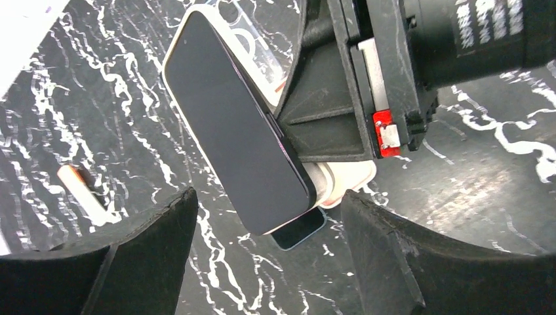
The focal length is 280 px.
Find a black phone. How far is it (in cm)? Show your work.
Location: (244, 144)
Edges: (178, 31), (288, 221)
Size in pixels = sqrt((288 - 178)**2 + (221 - 31)**2) = 220 px
Real size ~ 14.7 cm
Depth = focal length * real size / size in pixels = 280 * 14.7 / 220 = 18.7 cm
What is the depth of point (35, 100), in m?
0.505
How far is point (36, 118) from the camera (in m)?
0.504
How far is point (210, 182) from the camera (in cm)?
37.8
